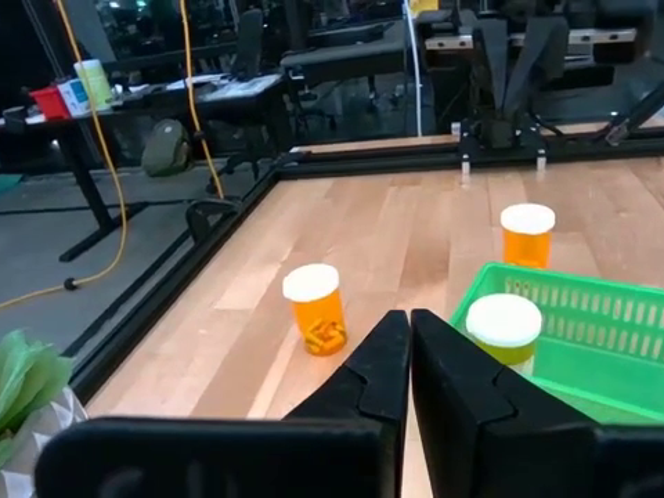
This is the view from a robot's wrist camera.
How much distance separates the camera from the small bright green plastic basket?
12.6 inches
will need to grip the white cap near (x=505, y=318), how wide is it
1.8 inches
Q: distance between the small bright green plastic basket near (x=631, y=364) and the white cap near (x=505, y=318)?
4.6 inches
